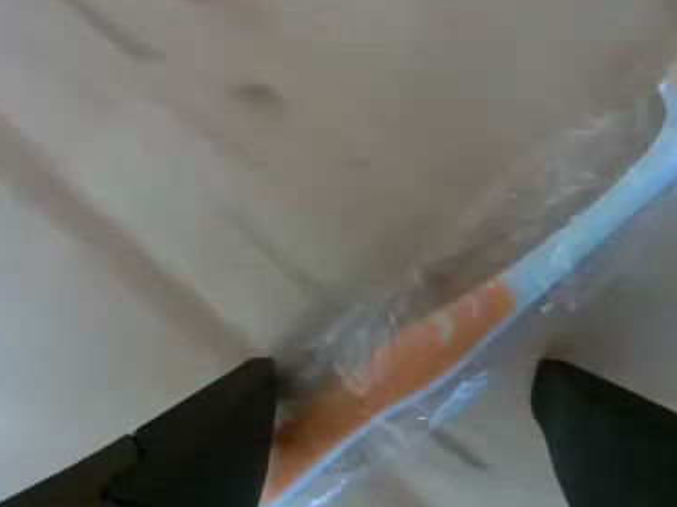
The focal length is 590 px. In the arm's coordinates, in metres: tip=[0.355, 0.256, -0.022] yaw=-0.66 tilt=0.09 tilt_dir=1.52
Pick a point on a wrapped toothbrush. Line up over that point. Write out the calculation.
Wrapped toothbrush: pixel (519, 300)
Spot straight below the gripper: (428, 388)
Error right in the image ≈ 0.015 m
Error up in the image ≈ 0.018 m
Image right, in the arm's axes = (cos(yaw), sin(yaw)) = (cos(-0.66), sin(-0.66)) = (0.790, -0.613)
Image up, in the arm's axes = (-sin(yaw), cos(yaw)) = (0.613, 0.790)
Move = error right × image right + error up × image up = 0.015 × (0.790, -0.613) + 0.018 × (0.613, 0.790) = (0.023, 0.005) m
Goal = tip + move = (0.355, 0.256) + (0.023, 0.005) = (0.378, 0.261) m
Distance to move = √(0.023² + 0.005²) = 0.024 m
Lined up to begin with (within 0.02 m)? 0.024 ≥ 0.02, so no
